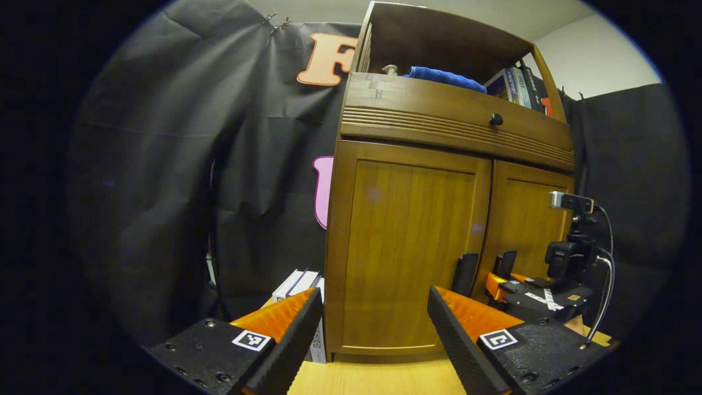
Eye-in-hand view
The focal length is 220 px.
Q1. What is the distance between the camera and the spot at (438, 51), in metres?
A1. 0.542 m

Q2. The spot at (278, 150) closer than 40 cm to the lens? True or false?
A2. false

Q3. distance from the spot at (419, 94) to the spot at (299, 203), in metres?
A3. 0.541 m

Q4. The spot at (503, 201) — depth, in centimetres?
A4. 30.2 cm

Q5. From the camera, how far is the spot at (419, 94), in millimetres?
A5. 310 mm

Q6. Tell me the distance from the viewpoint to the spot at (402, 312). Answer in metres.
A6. 0.331 m

